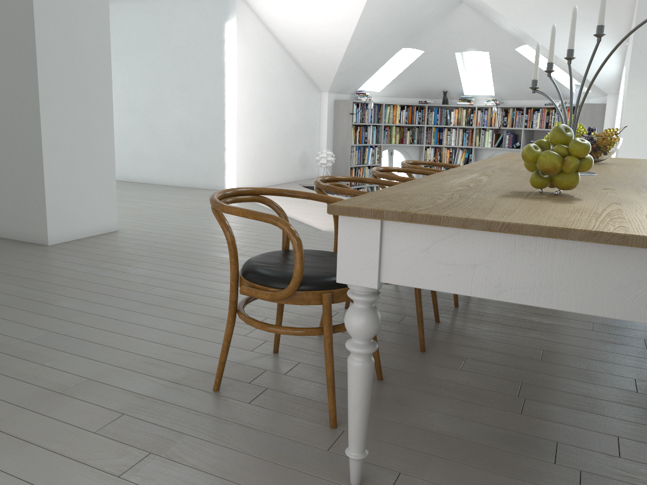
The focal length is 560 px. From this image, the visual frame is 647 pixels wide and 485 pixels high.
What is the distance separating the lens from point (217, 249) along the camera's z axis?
14.2 ft

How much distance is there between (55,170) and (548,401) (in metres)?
3.76

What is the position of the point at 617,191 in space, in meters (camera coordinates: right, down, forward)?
(0.98, -0.11, 1.87)

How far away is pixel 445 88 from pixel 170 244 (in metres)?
7.76

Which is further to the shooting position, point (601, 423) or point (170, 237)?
point (170, 237)

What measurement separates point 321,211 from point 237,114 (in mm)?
2173

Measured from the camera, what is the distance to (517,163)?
3.09 m

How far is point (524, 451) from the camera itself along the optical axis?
1761mm

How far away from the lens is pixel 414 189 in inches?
69.7

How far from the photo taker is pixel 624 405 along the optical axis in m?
2.07

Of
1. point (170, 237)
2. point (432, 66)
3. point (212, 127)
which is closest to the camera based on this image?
point (170, 237)

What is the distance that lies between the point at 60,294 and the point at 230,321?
158 cm

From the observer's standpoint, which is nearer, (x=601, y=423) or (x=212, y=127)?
(x=601, y=423)

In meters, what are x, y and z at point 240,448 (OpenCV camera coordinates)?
(-0.26, 0.69, 1.73)

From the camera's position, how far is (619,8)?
6073mm

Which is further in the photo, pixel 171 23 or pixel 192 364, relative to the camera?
pixel 171 23

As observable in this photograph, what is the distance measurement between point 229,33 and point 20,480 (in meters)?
6.63

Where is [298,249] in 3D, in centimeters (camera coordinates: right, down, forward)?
(-8, 7, 176)

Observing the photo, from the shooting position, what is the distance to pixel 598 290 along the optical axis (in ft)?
3.89

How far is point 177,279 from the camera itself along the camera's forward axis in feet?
11.5

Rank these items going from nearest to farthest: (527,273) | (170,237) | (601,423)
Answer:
(527,273)
(601,423)
(170,237)

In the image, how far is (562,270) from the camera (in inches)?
47.7

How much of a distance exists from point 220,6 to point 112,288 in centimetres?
519
